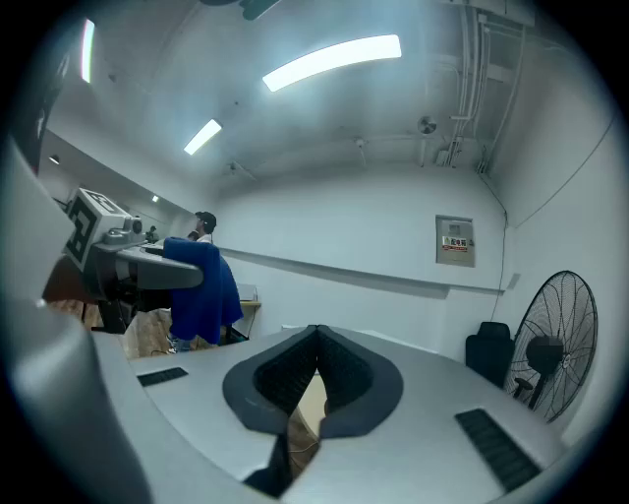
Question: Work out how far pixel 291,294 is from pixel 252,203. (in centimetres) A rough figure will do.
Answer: As the crow flies, pixel 291,294 to pixel 252,203 is 193 centimetres.

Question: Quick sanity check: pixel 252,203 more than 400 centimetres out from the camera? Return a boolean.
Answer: false

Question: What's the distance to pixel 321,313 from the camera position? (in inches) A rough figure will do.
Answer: The camera is separated from pixel 321,313 by 68 inches.

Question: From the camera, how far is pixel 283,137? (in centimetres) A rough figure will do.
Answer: Pixel 283,137 has a depth from the camera of 187 centimetres.

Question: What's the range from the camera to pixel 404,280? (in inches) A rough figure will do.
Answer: From the lens, pixel 404,280 is about 58 inches away.

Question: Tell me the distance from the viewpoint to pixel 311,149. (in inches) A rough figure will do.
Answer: Measured from the camera, pixel 311,149 is 78 inches away.

